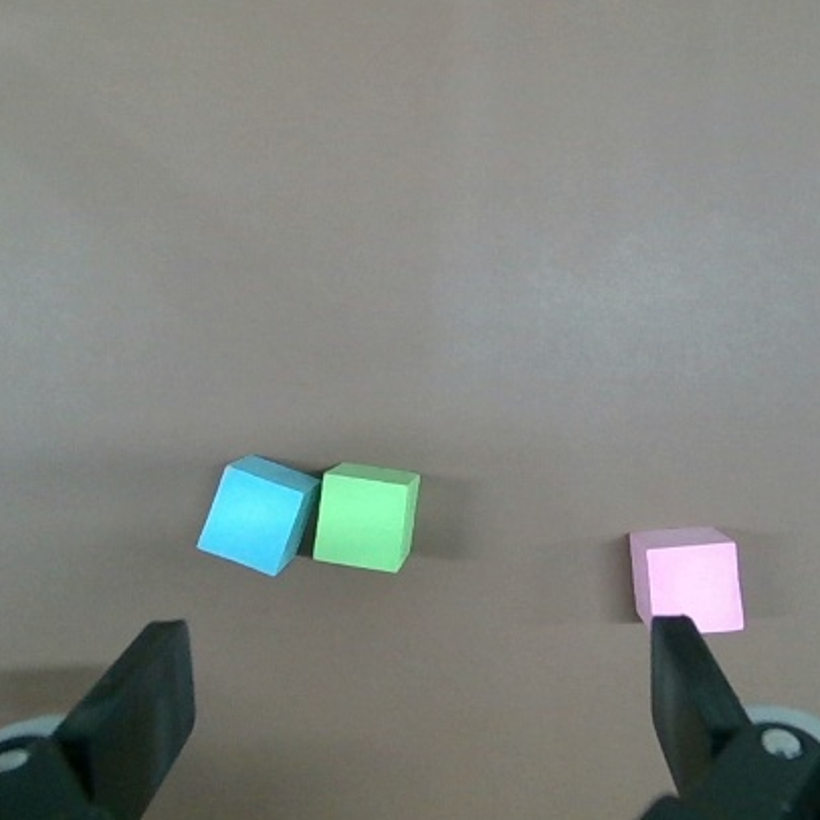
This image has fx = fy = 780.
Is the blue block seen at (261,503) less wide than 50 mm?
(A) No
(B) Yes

A

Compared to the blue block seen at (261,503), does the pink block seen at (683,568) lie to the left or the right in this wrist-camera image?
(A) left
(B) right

B

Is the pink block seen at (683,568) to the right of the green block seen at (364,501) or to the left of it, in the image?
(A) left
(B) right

B

